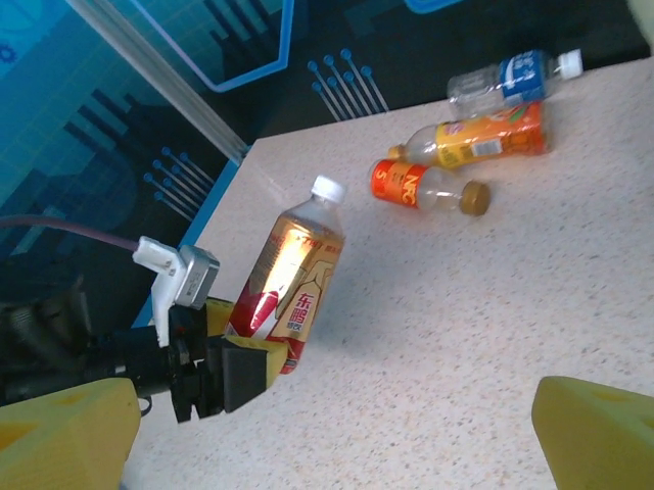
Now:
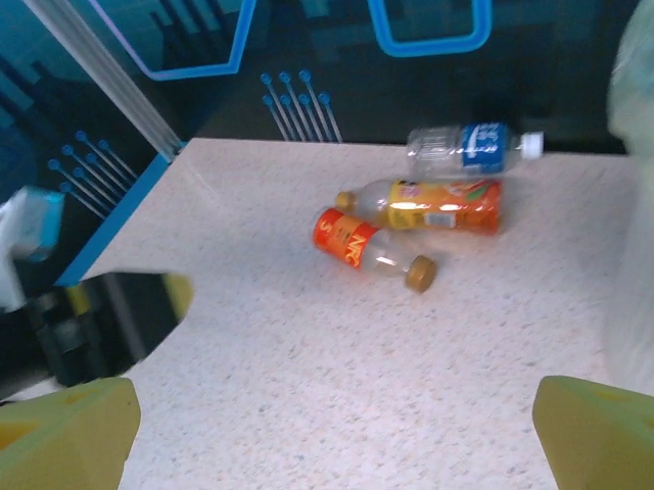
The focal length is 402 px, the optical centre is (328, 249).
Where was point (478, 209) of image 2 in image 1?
[522, 129]
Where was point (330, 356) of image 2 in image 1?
[400, 287]
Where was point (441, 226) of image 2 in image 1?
[489, 154]
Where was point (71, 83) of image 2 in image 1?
[153, 107]
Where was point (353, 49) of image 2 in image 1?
[384, 17]
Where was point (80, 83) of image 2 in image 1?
[160, 106]
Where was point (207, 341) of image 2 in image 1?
hidden
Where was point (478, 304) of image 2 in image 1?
[535, 216]
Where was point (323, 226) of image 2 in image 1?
[379, 174]
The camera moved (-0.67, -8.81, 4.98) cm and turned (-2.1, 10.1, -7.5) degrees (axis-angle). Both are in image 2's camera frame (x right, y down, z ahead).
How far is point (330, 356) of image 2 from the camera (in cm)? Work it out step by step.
Match in image 1: (400, 287)
Lens distortion: small
Without the rotation = (400, 287) rotated by (2.1, -10.1, 7.5) degrees = (324, 276)
Disparity in y = 276 - 356 = -80 px
Pixels from centre = 276 - 249 = 27 px
Depth = (focal length × move down - pixels from centre × move ahead) / disparity = (402 × (-8.81) - 27 × 4.98) / (-80) = (-3541.62 - 134.46) / (-80) = -3676.08 / (-80) = 46.0 cm
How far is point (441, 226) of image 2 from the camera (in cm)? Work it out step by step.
Match in image 1: (489, 154)
Lens distortion: small
Without the rotation = (489, 154) rotated by (2.1, -10.1, 7.5) degrees = (424, 160)
Disparity in y = 160 - 226 = -66 px
Pixels from centre = 160 - 249 = -89 px
Depth = (focal length × move down - pixels from centre × move ahead) / disparity = (402 × (-8.81) - (-89) × 4.98) / (-66) = (-3541.62 - (-443.22)) / (-66) = -3098.4 / (-66) = 46.9 cm
